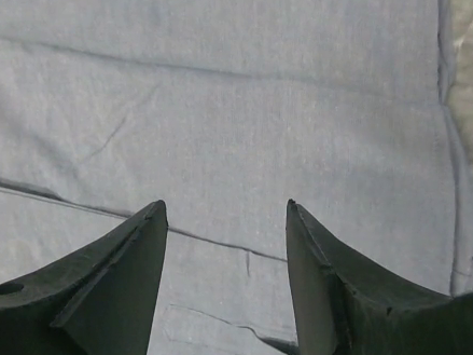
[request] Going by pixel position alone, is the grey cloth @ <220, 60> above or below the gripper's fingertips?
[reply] above
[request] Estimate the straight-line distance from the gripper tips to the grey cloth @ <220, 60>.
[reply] 12.5 centimeters
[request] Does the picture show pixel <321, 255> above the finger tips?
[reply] no
